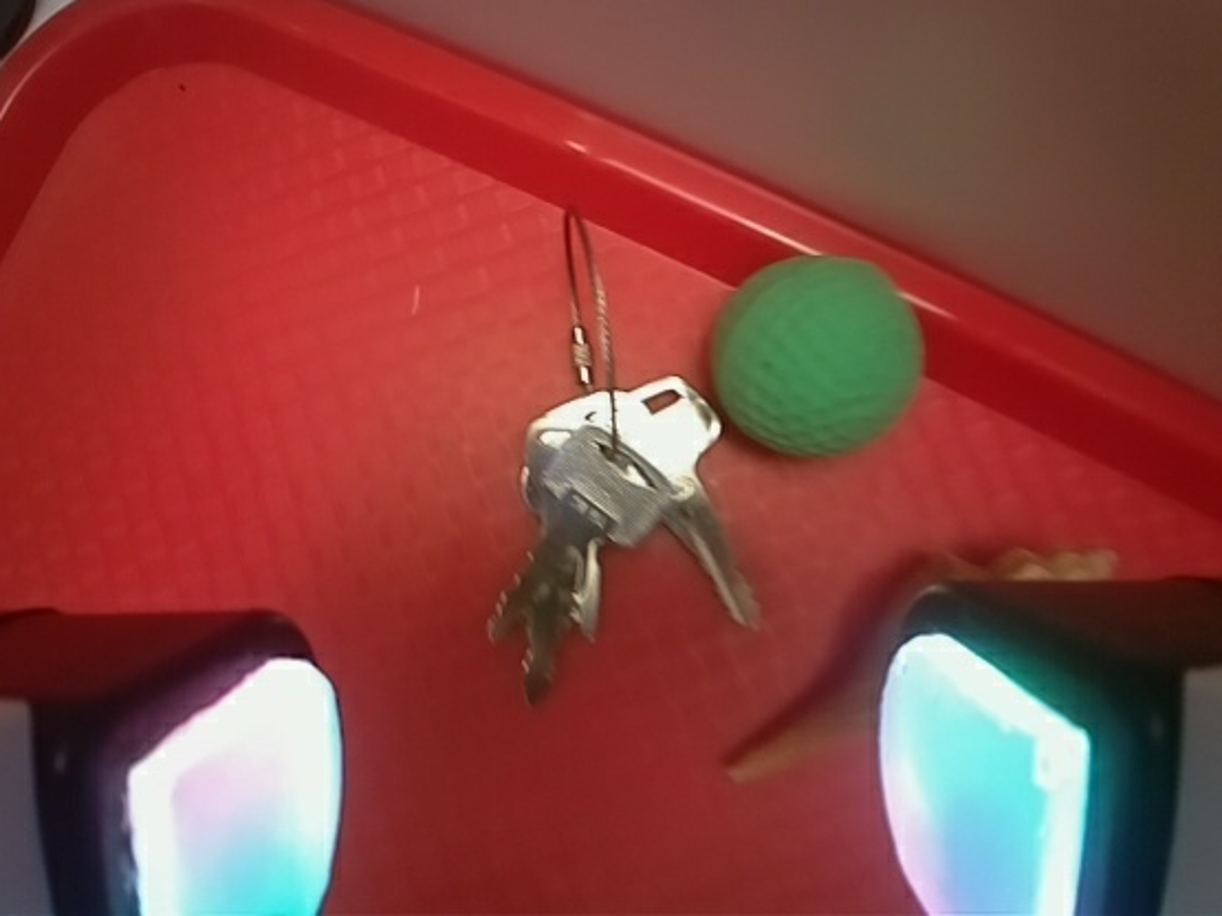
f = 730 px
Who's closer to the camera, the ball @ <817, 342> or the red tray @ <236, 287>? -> ball
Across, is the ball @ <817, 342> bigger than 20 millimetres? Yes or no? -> yes
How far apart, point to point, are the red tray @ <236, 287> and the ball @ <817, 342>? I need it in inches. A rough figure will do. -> 5
